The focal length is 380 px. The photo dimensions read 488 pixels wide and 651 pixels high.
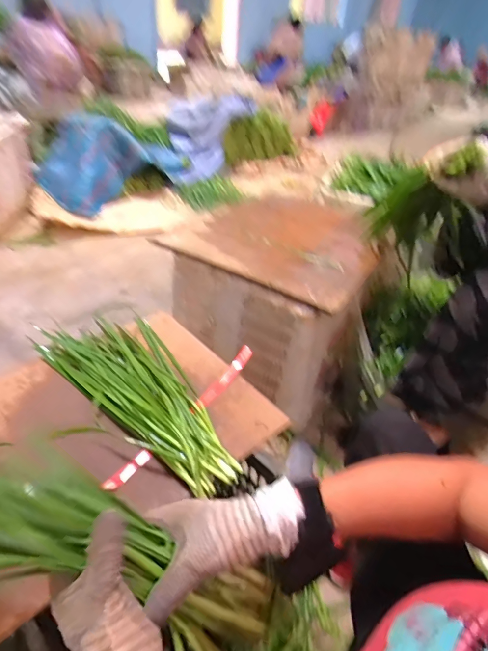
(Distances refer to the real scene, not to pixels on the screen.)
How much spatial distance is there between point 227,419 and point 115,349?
250mm

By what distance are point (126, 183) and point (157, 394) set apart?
180.1 centimetres

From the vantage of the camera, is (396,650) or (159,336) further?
(159,336)

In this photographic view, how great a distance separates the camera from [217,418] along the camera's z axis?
1.995 ft

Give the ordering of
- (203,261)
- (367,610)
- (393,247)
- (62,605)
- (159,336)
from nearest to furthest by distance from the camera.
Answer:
1. (62,605)
2. (367,610)
3. (159,336)
4. (203,261)
5. (393,247)

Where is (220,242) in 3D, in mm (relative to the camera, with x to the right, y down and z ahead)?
(-60, -211, 966)

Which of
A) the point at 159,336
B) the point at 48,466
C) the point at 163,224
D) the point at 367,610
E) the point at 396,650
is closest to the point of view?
the point at 396,650

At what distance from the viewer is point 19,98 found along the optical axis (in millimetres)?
2264

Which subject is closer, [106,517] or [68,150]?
[106,517]

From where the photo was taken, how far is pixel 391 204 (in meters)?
1.020

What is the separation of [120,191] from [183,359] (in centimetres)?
169.1

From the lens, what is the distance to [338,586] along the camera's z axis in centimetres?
68.0

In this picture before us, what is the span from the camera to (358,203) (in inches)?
53.23

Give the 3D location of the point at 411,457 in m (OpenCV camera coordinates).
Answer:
(0.174, 0.137, 0.396)

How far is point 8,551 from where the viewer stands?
11.32 inches

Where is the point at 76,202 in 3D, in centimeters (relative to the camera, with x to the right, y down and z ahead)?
(-82.3, -60.8, 187.9)

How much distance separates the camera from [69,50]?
2.203 metres

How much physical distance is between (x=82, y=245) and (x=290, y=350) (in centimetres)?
122.8

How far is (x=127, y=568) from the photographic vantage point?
1.063 ft

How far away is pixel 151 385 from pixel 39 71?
248.6 centimetres

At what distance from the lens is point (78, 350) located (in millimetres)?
682

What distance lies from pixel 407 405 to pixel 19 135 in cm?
212.1

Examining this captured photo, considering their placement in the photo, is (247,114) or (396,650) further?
(247,114)
